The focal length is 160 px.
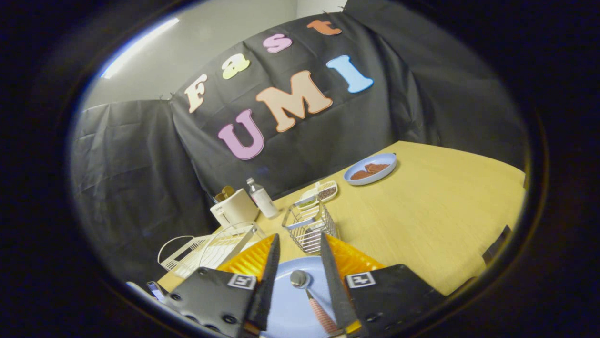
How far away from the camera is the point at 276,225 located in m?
0.495

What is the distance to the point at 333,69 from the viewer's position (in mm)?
719

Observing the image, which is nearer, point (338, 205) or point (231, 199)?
point (338, 205)

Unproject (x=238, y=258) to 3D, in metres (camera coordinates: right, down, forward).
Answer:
(-0.047, 0.076, 0.092)

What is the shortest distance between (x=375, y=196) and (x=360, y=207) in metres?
0.056

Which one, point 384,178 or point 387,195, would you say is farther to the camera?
point 384,178

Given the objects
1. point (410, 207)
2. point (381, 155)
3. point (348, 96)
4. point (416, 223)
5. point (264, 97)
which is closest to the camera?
point (416, 223)

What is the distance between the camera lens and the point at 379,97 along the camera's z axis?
674mm

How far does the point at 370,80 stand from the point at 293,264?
96.8 cm

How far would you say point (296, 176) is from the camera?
0.963 metres

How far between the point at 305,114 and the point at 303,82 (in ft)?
0.766

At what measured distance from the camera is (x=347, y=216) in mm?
343

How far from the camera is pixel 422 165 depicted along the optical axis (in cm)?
37.7

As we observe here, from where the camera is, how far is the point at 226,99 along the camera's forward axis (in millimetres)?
913

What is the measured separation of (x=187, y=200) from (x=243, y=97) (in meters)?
0.870

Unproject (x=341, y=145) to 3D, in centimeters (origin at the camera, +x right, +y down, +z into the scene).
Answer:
(23.2, -15.3, 84.9)

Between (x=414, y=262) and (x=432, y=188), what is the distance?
0.714 ft

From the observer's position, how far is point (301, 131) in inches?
34.57

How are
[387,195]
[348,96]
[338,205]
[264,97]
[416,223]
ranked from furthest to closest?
[264,97] > [348,96] > [338,205] > [387,195] > [416,223]

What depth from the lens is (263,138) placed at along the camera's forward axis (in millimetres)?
939

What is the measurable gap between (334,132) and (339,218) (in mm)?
623

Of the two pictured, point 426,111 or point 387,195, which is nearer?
point 387,195

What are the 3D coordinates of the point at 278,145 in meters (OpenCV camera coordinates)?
(-0.130, -0.164, 0.932)
